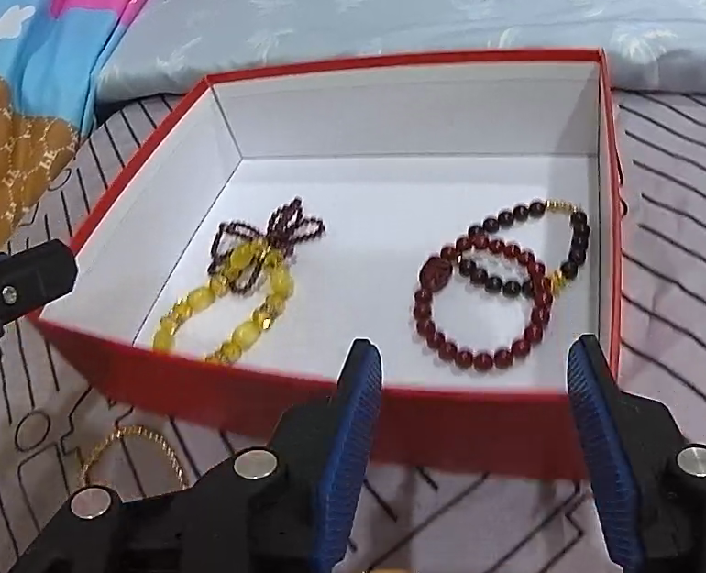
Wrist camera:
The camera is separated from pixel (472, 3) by 0.36 meters.
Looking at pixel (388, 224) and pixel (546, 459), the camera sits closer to pixel (546, 459).
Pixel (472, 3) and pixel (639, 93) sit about 0.14 meters from each other.
